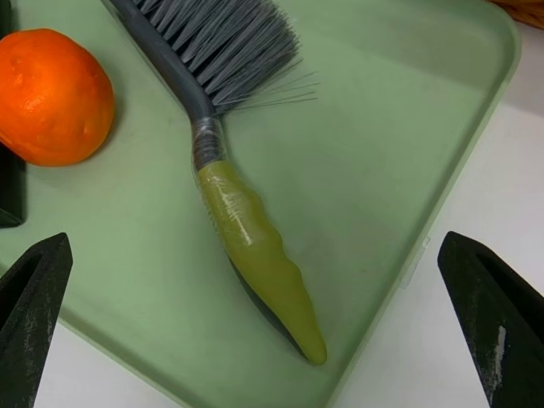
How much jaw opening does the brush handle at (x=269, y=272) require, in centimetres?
Approx. 2.5 centimetres
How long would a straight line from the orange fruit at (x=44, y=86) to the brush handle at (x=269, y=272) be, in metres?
Approx. 0.151 metres
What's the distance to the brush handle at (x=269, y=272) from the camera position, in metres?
Approx. 0.240 metres
